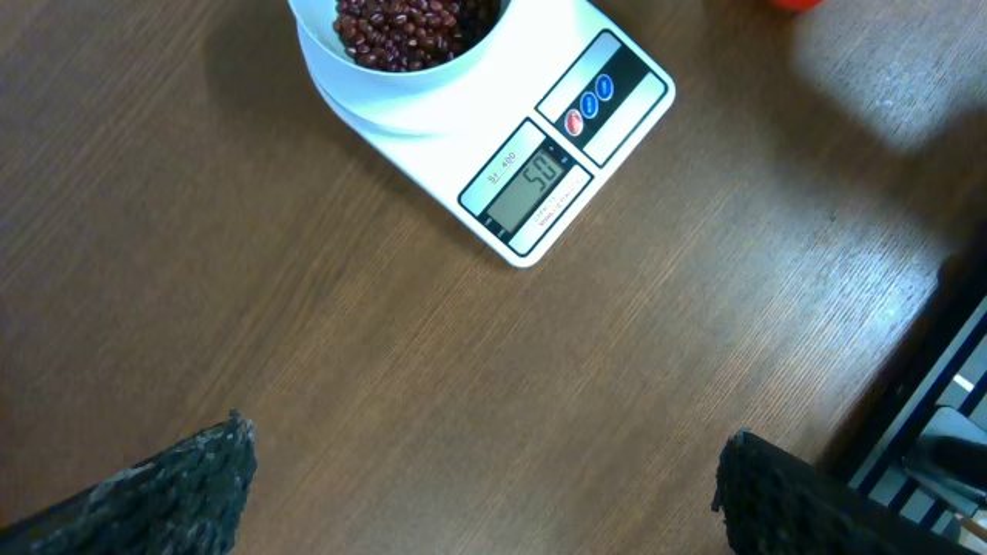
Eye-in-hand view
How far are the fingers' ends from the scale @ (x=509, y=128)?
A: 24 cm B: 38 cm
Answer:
A
